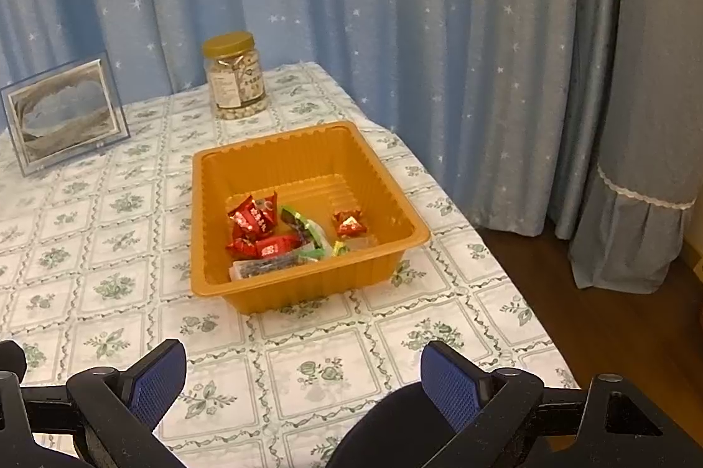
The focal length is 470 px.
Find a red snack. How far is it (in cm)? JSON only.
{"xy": [279, 245], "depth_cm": 48.1}
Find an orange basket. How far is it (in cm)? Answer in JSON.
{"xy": [320, 172], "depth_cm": 61.6}
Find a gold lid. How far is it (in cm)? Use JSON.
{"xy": [237, 43], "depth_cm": 74.6}
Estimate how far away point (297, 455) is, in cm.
32.4
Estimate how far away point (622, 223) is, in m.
1.159
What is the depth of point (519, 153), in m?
1.376
